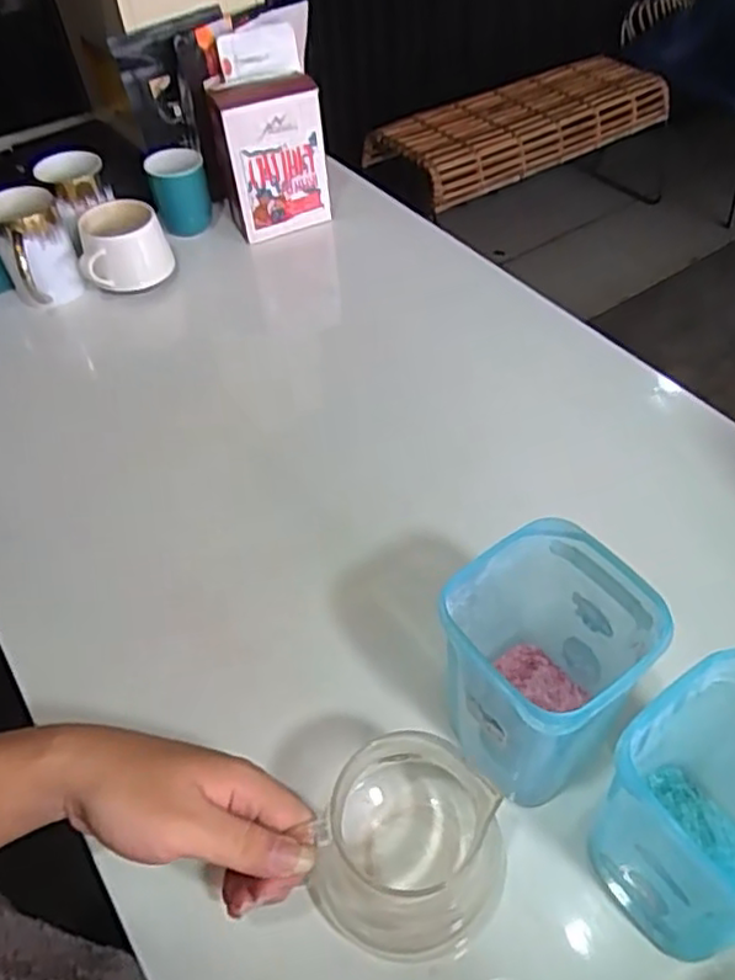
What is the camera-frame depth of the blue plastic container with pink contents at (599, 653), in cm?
42.8
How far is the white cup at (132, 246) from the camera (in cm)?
80.9
